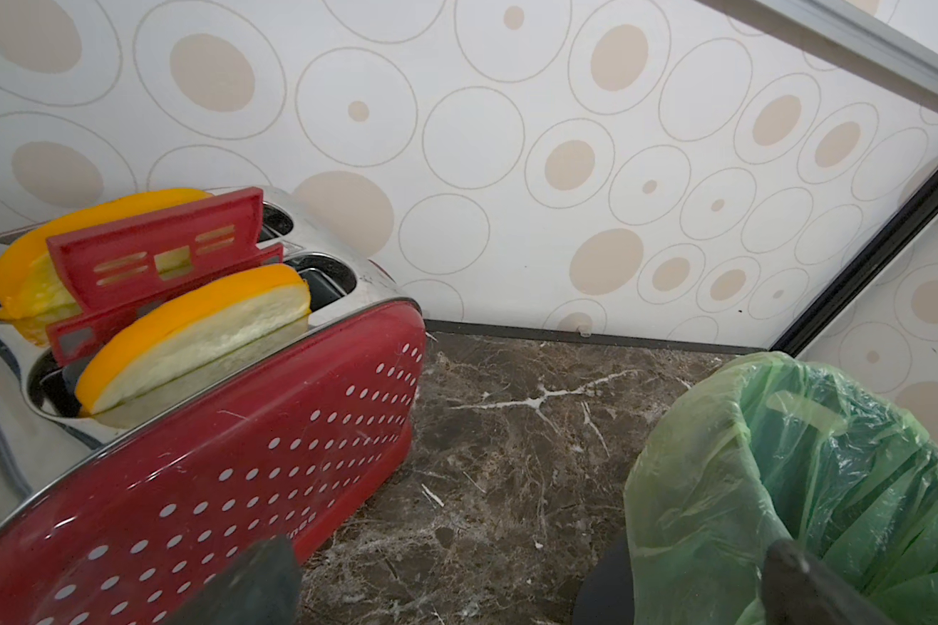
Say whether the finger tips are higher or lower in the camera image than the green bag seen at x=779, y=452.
The finger tips are lower in the camera image.

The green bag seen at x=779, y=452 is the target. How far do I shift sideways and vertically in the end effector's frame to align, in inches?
Move 7.4in right and 6.7in down.

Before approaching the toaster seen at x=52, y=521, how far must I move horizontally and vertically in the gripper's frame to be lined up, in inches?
Move 6.7in left and 2.3in down.

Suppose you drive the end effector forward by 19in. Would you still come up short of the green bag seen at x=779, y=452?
no

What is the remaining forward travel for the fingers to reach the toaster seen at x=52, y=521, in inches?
That'd be 2.2in.

